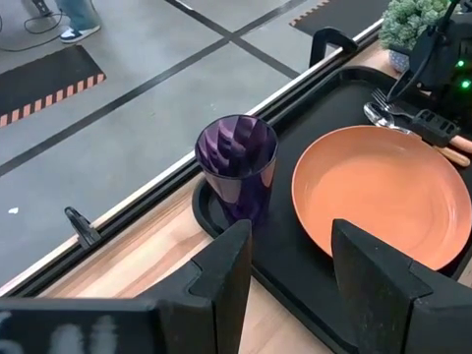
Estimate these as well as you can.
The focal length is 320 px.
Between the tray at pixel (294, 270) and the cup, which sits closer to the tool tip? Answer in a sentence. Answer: Relative to the fingertips, the closer of the tray and the cup is the cup.
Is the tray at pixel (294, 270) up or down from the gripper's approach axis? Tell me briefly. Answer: You'd move down.
